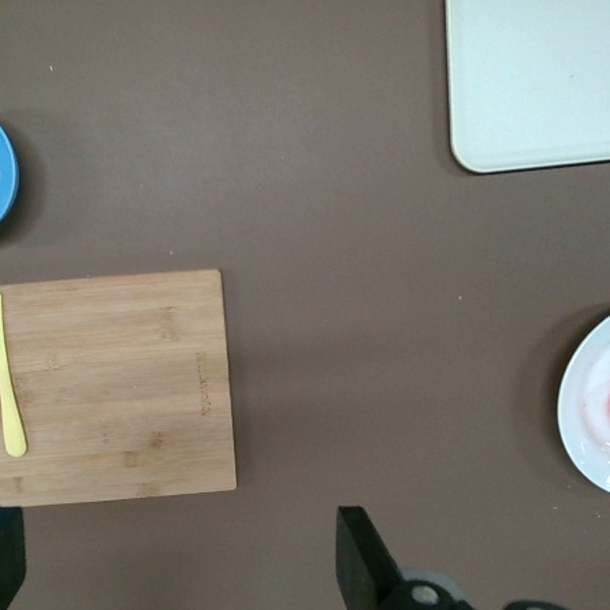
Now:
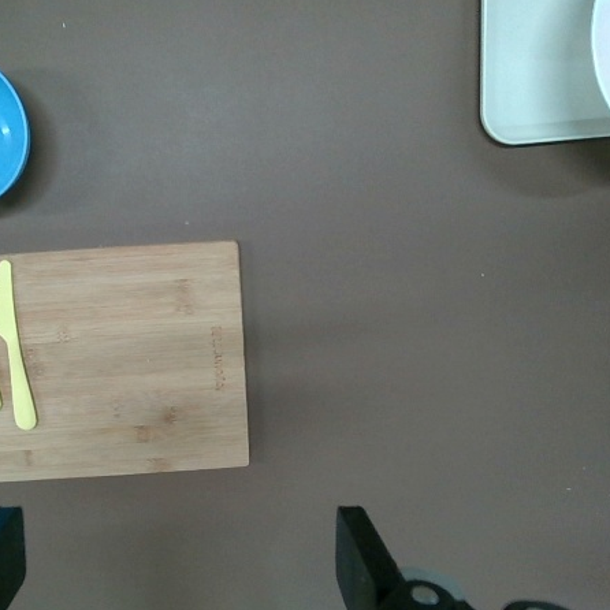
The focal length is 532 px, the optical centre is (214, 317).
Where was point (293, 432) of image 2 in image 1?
[279, 455]
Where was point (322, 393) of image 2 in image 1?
[306, 416]
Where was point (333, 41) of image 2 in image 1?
[307, 78]
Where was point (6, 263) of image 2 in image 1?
out of view
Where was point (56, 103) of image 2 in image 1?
[44, 140]
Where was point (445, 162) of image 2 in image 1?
[419, 190]
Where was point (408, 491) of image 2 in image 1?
[395, 513]
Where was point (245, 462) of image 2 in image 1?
[232, 486]
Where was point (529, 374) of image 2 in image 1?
[510, 393]
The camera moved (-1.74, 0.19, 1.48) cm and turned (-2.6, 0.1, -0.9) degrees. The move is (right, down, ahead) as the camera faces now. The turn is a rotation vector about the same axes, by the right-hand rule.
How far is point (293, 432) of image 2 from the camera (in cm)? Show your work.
Match in image 1: (279, 455)
Lens distortion: small
Without the rotation = (279, 455) rotated by (2.6, -0.1, 0.9) degrees = (275, 430)
Parallax in x = 275 - 293 = -18 px
Pixels from centre = 275 - 214 = 61 px
Depth = (focal length × move right - pixels from centre × move ahead) / parallax = (532 × (-1.74) - 61 × 1.48) / (-18) = (-925.68 - 90.28) / (-18) = -1015.96 / (-18) = 56.4 cm
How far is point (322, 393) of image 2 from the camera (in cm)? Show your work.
Match in image 1: (306, 416)
Lens distortion: small
Without the rotation = (306, 416) rotated by (2.6, -0.1, 0.9) degrees = (303, 393)
Parallax in x = 303 - 322 = -19 px
Pixels from centre = 303 - 214 = 89 px
Depth = (focal length × move right - pixels from centre × move ahead) / parallax = (532 × (-1.74) - 89 × 1.48) / (-19) = (-925.68 - 131.72) / (-19) = -1057.4 / (-19) = 55.7 cm
